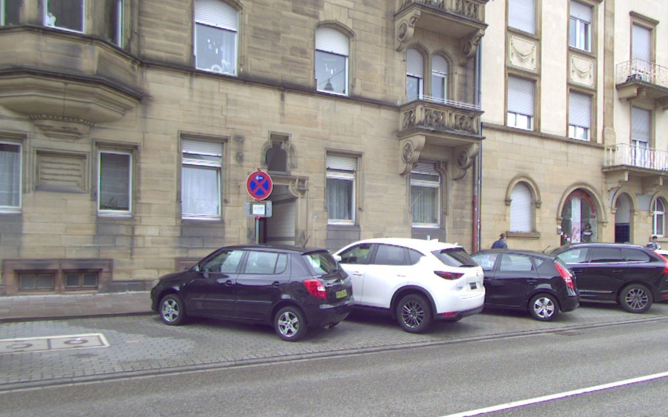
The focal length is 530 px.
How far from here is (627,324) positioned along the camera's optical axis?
1059 cm

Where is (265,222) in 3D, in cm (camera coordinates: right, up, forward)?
(-222, -47, 1741)

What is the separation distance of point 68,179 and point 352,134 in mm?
7791

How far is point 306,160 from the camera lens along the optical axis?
15.4 meters

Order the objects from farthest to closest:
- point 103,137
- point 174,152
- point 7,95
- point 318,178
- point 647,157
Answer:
1. point 647,157
2. point 318,178
3. point 174,152
4. point 103,137
5. point 7,95

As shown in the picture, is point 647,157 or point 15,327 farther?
point 647,157

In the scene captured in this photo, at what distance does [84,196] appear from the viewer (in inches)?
494

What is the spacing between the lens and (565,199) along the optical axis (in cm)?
2419

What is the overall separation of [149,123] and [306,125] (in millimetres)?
4308

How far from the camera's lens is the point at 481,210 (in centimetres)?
1870

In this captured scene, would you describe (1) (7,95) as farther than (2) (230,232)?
No

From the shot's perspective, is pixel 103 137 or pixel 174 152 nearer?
pixel 103 137

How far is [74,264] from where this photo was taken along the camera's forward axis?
12.3 meters

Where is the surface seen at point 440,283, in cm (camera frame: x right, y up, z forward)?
(191, -130, 935)

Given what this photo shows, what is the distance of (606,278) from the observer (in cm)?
1313

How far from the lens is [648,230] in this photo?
951 inches

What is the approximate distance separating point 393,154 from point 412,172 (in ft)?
5.11

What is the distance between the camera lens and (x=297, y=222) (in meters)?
15.3

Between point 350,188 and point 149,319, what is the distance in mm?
8154

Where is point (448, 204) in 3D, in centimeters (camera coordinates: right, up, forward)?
(391, 14, 1793)

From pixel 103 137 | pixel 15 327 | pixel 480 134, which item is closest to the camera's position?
pixel 15 327

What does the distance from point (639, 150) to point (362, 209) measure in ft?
44.6

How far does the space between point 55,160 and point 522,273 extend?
428 inches
